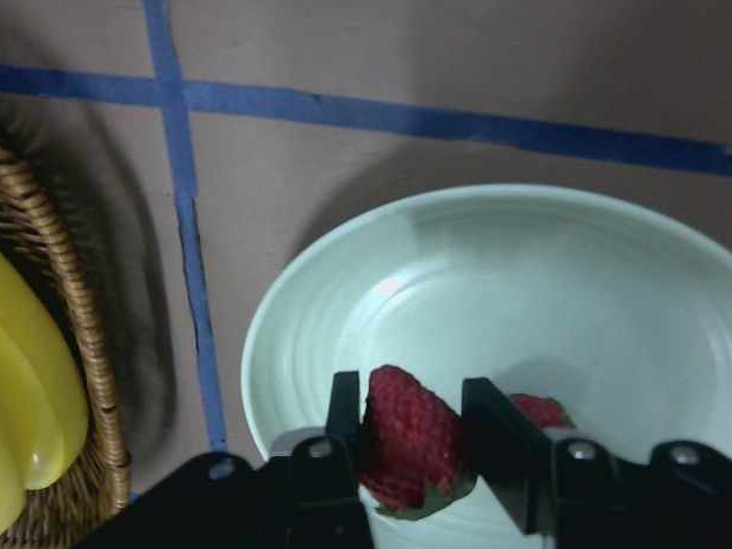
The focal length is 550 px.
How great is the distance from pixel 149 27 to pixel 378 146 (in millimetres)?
81

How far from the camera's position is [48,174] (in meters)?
0.209

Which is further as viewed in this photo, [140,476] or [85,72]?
[140,476]

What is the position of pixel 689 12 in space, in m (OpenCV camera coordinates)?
(0.084, -0.068, 0.140)

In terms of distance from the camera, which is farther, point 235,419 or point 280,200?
point 235,419

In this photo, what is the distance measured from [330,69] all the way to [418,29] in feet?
0.095

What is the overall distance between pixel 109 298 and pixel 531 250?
175 millimetres

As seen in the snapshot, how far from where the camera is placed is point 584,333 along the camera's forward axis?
188 millimetres

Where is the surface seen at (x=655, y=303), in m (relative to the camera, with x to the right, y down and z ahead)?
(0.092, 0.009, 0.173)

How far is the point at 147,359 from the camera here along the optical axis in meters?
0.251

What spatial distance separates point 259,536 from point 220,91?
0.135m

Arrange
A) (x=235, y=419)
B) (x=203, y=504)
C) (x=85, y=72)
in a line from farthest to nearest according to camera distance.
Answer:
(x=235, y=419)
(x=85, y=72)
(x=203, y=504)

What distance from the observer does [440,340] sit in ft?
0.662

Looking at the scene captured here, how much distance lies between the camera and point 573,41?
0.149 metres

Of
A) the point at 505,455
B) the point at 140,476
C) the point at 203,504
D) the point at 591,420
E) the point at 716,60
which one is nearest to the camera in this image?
the point at 203,504

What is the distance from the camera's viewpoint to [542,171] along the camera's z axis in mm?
168

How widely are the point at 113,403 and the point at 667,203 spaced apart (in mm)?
208

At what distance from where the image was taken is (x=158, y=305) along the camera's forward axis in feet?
0.762

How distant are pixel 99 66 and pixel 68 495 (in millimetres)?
220

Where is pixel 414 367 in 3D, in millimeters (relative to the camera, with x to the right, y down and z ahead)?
(19, 36, 211)

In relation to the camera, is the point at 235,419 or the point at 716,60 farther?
the point at 235,419

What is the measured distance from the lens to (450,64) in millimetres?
159

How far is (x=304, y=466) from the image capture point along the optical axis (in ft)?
0.345
